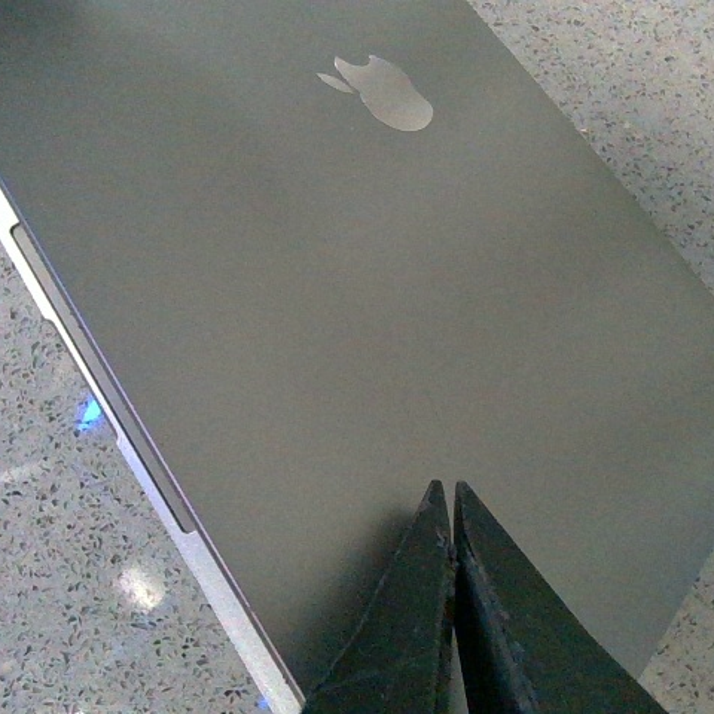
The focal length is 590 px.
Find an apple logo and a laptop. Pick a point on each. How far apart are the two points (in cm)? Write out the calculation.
Apple logo: pixel (405, 100), depth: about 16.0 cm
Laptop: pixel (335, 267), depth: about 12.0 cm
Gap across the image: about 5.4 cm
Depth gap = 16.0 - 12.0 = 4.0 cm
Straight-line distance = sqrt(gap across the image^2 + depth gap^2) = sqrt(5.4^2 + 4.0^2) = 6.7 cm
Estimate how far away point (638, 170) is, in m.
0.25
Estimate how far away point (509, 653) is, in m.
0.07
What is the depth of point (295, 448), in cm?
10.0
